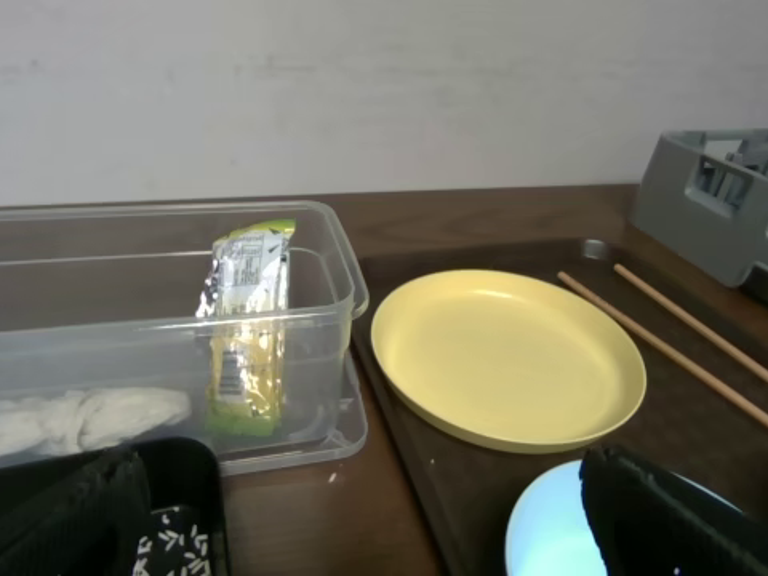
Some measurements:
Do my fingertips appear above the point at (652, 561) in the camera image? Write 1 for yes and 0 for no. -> 1
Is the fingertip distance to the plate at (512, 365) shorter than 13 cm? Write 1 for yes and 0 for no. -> 0
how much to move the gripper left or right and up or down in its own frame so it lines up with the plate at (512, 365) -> 10.6 cm to the right and 13.6 cm down
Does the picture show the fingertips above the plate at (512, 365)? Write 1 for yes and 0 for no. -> 0
